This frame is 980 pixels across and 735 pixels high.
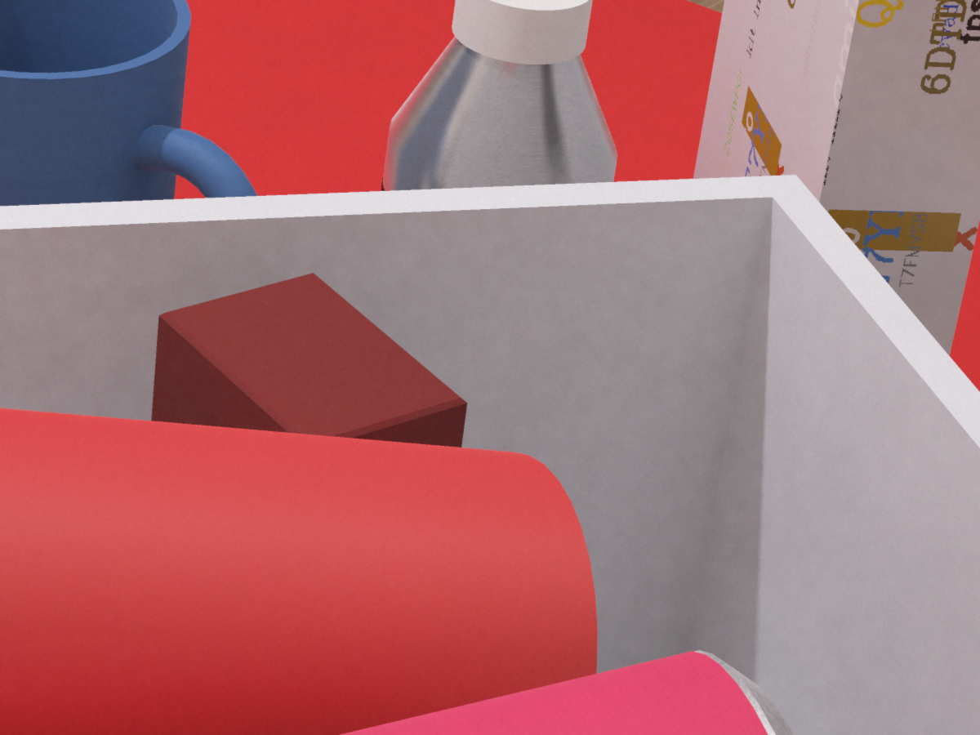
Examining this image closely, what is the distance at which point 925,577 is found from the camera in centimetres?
64.6

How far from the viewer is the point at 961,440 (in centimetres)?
63.0

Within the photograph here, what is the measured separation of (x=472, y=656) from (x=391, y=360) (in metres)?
0.100

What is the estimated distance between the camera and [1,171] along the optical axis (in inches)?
28.96

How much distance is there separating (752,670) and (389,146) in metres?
0.146

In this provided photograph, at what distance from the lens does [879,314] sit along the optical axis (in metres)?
0.663

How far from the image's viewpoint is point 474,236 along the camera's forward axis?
0.683m

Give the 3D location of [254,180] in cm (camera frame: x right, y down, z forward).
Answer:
(-6.5, -5.1, 94.3)

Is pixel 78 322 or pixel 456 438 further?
pixel 78 322

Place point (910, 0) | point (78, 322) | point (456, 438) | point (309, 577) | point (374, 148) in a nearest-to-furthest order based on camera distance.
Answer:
1. point (309, 577)
2. point (456, 438)
3. point (78, 322)
4. point (910, 0)
5. point (374, 148)

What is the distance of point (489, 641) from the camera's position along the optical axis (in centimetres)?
53.3

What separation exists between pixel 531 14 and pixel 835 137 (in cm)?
7.1

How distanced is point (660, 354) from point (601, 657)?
7.6 centimetres

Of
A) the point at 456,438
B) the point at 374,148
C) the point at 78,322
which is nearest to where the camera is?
the point at 456,438

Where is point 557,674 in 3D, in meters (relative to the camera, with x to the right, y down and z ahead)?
(0.011, 0.048, 0.538)

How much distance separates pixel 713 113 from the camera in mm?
825

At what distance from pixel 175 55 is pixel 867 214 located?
0.507ft

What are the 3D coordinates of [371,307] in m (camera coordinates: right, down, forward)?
(-0.023, -0.012, 0.684)

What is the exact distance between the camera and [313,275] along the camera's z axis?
0.642 m

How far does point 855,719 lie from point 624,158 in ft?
1.096

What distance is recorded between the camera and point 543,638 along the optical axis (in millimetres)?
538

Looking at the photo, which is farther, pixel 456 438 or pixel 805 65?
pixel 805 65

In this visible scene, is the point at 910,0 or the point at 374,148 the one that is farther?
the point at 374,148
